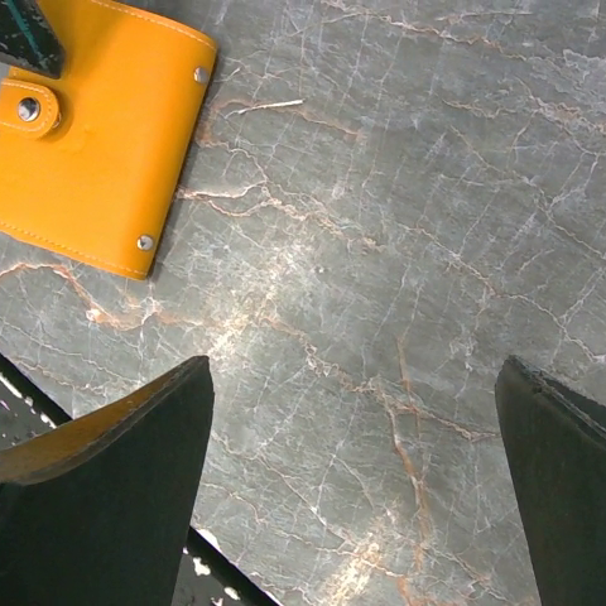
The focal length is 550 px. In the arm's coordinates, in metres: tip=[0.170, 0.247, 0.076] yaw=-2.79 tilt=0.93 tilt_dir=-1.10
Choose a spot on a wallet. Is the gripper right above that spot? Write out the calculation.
Wallet: pixel (92, 129)
Where the gripper would land: (382, 352)
Offset right in the picture ≈ -0.116 m
Offset up in the picture ≈ 0.090 m
Picture right, in the arm's axes = (cos(yaw), sin(yaw)) = (cos(-2.79), sin(-2.79)) = (-0.939, -0.344)
Picture up, in the arm's axes = (-sin(yaw), cos(yaw)) = (0.344, -0.939)
Move = offset right × picture right + offset up × picture up = -0.116 × (-0.939, -0.344) + 0.090 × (0.344, -0.939) = (0.140, -0.045) m
New position = tip + move = (0.170, 0.247) + (0.140, -0.045) = (0.310, 0.202) m
Distance to move = √(0.140² + (-0.045)²) = 0.147 m
Lined up (within 0.02 m)? 0.147 ≥ 0.02, so no
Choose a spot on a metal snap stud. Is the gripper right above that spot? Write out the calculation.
Metal snap stud: pixel (29, 106)
Where the gripper would land: (382, 352)
Offset right in the picture ≈ -0.139 m
Offset up in the picture ≈ 0.098 m
Picture right, in the arm's axes = (cos(yaw), sin(yaw)) = (cos(-2.79), sin(-2.79)) = (-0.939, -0.344)
Picture up, in the arm's axes = (-sin(yaw), cos(yaw)) = (0.344, -0.939)
Move = offset right × picture right + offset up × picture up = -0.139 × (-0.939, -0.344) + 0.098 × (0.344, -0.939) = (0.164, -0.044) m
New position = tip + move = (0.170, 0.247) + (0.164, -0.044) = (0.334, 0.203) m
Distance to move = √(0.164² + (-0.044)²) = 0.170 m
Lined up (within 0.02 m)? 0.170 ≥ 0.02, so no
